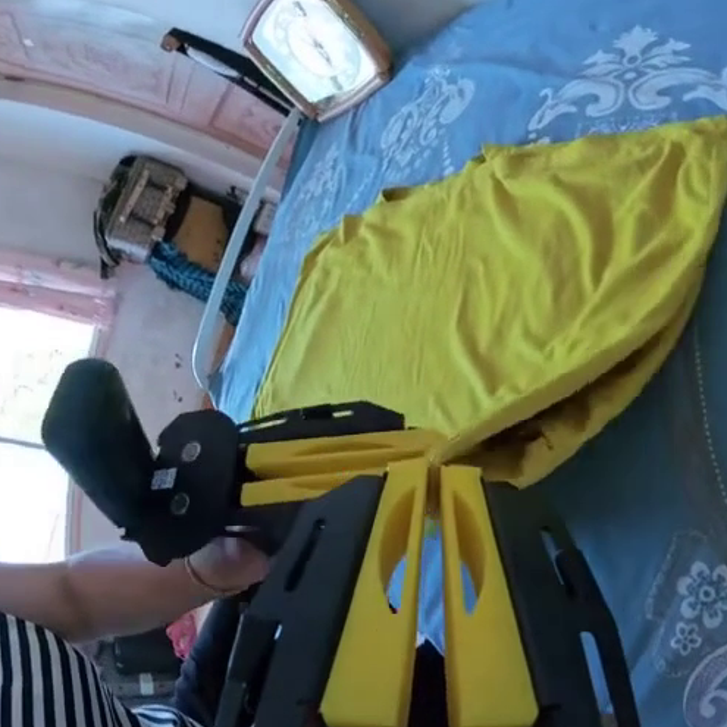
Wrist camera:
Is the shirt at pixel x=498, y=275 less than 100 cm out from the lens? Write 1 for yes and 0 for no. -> 1
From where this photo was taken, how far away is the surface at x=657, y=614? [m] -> 0.225 m
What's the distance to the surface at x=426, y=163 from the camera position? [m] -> 0.765 m
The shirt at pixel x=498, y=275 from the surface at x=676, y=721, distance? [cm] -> 50.2 cm
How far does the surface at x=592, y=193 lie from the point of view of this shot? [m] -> 0.401 m
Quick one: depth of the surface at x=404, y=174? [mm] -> 823 mm
